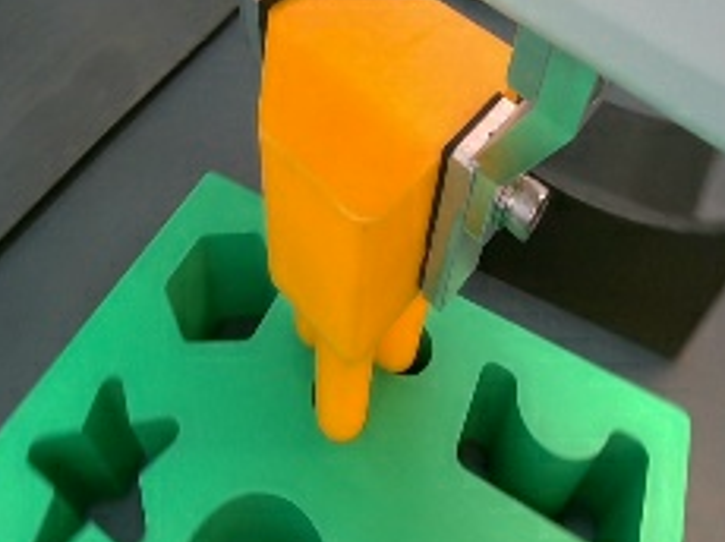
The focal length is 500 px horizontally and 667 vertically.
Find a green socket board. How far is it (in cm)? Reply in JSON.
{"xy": [505, 512], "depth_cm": 17.0}
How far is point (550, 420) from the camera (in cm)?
18.6
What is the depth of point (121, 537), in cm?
21.6
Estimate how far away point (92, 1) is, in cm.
36.3
